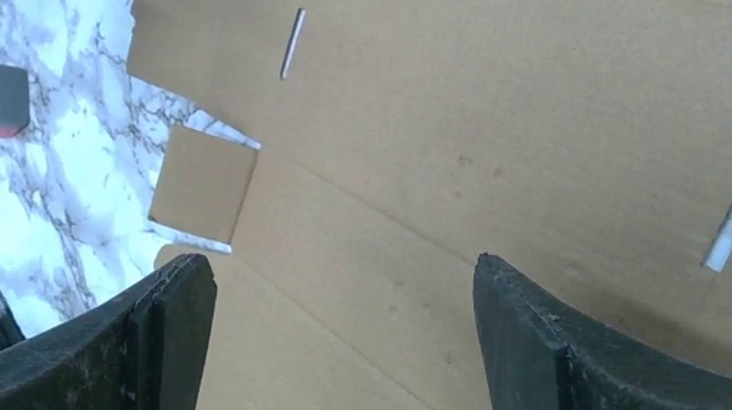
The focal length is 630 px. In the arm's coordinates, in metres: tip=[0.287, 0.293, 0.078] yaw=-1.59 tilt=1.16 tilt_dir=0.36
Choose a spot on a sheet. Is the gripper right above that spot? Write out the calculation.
Sheet: at (554, 56)
Spot straight below the gripper: (478, 270)
Error right in the picture ≈ 0.030 m
Error up in the picture ≈ 0.062 m
Picture right, in the arm's axes = (cos(yaw), sin(yaw)) = (cos(-1.59), sin(-1.59)) = (-0.019, -1.000)
Picture up, in the arm's axes = (-sin(yaw), cos(yaw)) = (1.000, -0.019)
Move = error right × picture right + error up × picture up = 0.030 × (-0.019, -1.000) + 0.062 × (1.000, -0.019) = (0.061, -0.031) m
Target = tip + move = (0.287, 0.293) + (0.061, -0.031) = (0.348, 0.262) m
Length of the move = √(0.061² + (-0.031)²) = 0.068 m
Lined up (within 0.02 m)? 0.068 ≥ 0.02, so no
